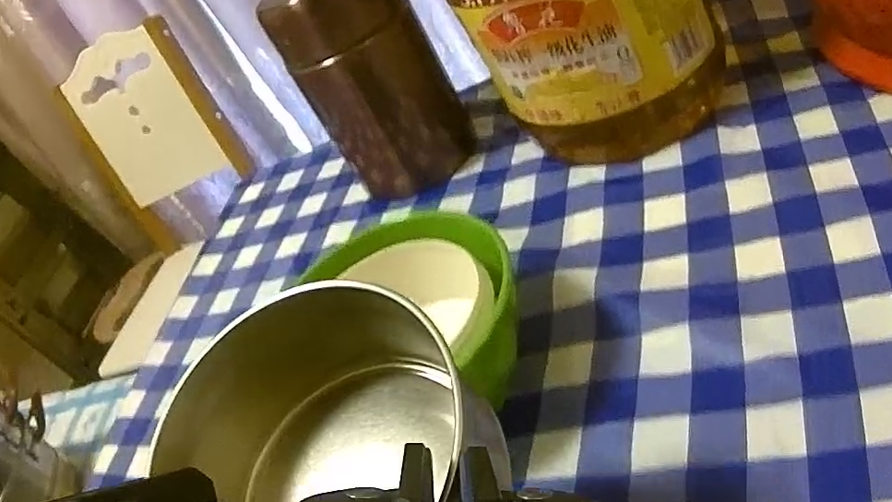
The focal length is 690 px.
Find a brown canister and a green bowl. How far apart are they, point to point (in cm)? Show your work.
Brown canister: at (353, 43), depth ≈ 49.0 cm
Green bowl: at (487, 364), depth ≈ 32.0 cm
Gap across the image ≈ 23.8 cm
Depth gap = 49.0 − 32.0 = 17.0 cm
Straight-line distance = √(gap across the image² + depth gap²) = √(23.8² + 17.0²) = 29.2 cm
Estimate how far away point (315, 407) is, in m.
0.223
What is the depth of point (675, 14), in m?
0.392
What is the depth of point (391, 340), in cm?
21.1
